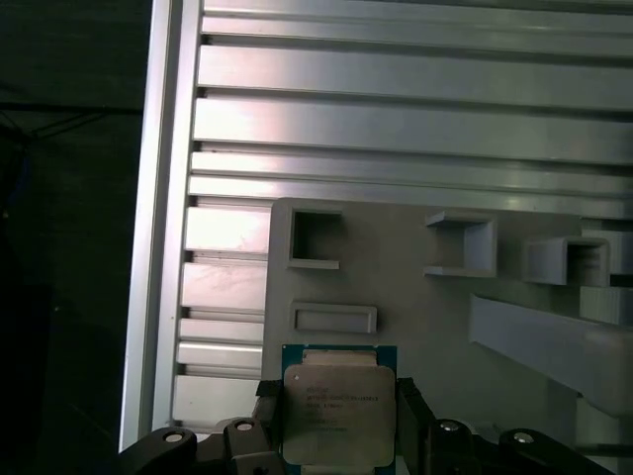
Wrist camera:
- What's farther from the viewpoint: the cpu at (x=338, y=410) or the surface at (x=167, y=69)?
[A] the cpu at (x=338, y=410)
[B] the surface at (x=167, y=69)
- B
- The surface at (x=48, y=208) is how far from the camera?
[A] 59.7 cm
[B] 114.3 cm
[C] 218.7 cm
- B
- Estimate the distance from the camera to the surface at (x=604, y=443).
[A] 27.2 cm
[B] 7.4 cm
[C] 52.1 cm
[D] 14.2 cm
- A
